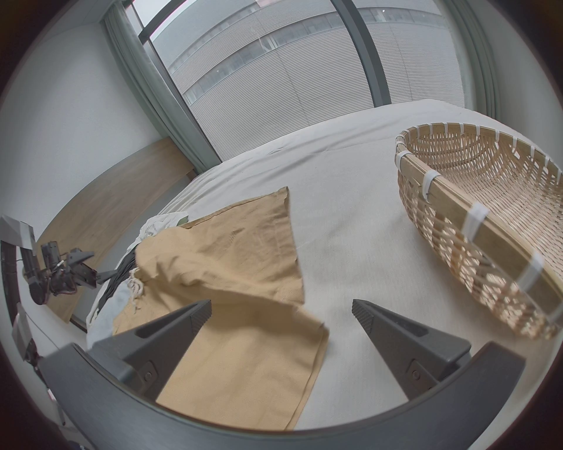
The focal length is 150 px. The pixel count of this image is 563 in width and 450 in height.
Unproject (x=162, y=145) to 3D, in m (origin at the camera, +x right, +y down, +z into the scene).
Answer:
(-0.995, -0.672, 0.975)

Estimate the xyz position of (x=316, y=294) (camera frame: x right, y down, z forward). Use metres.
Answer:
(0.032, 0.064, 0.133)

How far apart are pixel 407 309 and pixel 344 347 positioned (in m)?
0.055

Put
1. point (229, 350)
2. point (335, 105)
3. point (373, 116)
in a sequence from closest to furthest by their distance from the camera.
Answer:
point (229, 350)
point (373, 116)
point (335, 105)

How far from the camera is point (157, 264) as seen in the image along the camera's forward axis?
19.3cm

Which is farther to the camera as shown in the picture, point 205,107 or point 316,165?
point 205,107

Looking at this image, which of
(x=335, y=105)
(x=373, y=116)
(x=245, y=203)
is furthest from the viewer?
(x=335, y=105)

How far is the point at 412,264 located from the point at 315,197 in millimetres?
171

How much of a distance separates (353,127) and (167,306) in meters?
0.699

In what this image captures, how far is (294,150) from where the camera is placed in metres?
0.501

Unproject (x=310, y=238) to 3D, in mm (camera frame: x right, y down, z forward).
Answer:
(36, 16, 185)

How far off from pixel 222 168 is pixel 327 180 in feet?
2.895

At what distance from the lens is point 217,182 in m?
0.651

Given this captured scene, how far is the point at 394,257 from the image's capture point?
0.388 ft

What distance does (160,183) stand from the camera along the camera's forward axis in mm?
942

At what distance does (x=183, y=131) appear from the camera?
0.978 m

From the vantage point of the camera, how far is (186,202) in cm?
66.6

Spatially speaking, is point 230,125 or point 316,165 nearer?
point 316,165

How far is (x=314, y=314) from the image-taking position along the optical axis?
120 mm

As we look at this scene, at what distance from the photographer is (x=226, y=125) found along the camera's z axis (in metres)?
1.058

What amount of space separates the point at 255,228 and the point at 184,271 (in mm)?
122

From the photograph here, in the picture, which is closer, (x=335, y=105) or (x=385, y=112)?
(x=385, y=112)

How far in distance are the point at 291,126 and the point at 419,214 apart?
115.7cm
